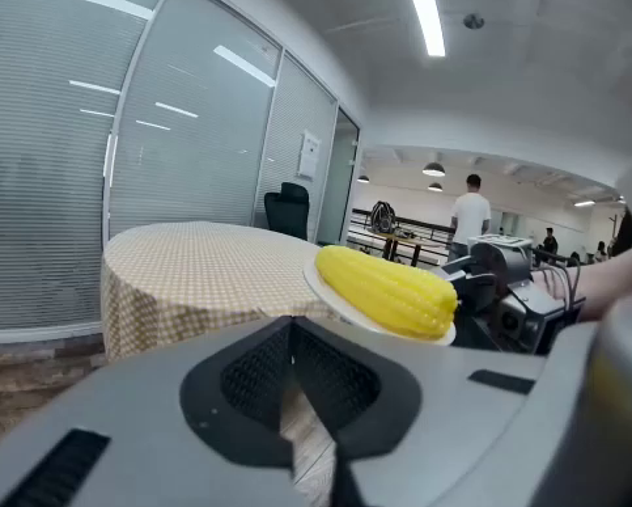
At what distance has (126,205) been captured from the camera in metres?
0.75

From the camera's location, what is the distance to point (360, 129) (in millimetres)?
2683

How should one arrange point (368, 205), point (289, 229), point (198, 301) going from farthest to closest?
point (368, 205)
point (289, 229)
point (198, 301)

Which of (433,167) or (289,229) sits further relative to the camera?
(433,167)

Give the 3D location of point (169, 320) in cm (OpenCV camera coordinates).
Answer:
(-30.7, 15.6, 35.4)

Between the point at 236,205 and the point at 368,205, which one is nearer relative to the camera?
the point at 236,205

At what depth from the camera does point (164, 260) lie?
50.9 centimetres

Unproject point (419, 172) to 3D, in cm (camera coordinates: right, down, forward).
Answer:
(213.3, -156.3, 363.6)

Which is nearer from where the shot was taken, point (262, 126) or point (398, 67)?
point (262, 126)

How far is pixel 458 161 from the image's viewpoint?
9.404 ft

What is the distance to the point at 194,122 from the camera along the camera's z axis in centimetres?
89.1

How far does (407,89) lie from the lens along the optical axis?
235.4 centimetres

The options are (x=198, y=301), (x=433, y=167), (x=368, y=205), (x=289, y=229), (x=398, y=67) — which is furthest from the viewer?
(x=368, y=205)

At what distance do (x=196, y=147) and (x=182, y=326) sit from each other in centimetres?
111.1

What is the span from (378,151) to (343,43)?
170.6 centimetres

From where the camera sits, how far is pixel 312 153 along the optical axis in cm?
192.0

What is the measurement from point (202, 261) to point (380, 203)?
2260 millimetres

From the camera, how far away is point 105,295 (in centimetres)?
37.8

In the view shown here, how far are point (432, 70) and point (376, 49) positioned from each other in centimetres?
92.0

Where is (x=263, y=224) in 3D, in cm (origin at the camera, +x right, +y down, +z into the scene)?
(-45.7, -24.9, 167.6)

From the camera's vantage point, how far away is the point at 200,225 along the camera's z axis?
3.276ft

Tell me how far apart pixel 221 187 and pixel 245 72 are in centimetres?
89.6

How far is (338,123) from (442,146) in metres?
1.51
